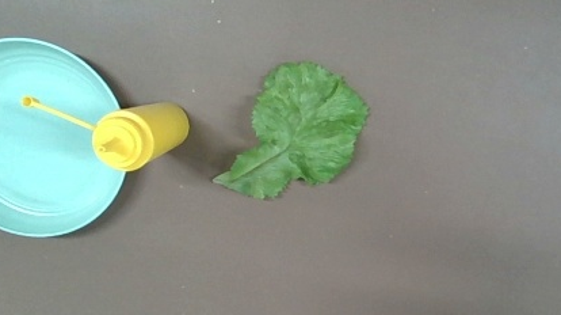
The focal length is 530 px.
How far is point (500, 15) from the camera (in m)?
0.53
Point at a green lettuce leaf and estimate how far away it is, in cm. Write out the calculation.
Pixel: (308, 114)
Edges: (268, 197), (331, 73)
Span in the image = √((331 − 268)² + (197 − 73)²) = 139 px
Physical span ≈ 14.3 cm
Depth = focal length × physical span ÷ span in the image = 530 × 14.3 ÷ 139 = 54.5 cm
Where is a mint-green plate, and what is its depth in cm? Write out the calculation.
Pixel: (25, 169)
Edges: (16, 39), (32, 235)
Span in the image = √((32 − 16)² + (235 − 39)²) = 197 px
Physical span ≈ 19.6 cm
Depth = focal length × physical span ÷ span in the image = 530 × 19.6 ÷ 197 = 52.7 cm
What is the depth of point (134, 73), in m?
0.53
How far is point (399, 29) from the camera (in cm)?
52.6
